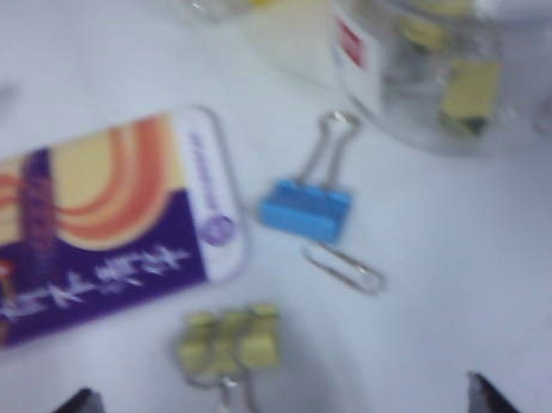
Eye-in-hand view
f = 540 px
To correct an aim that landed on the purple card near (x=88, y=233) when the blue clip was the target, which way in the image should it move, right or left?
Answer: Right.
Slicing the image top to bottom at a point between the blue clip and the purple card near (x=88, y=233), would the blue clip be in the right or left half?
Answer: Right.
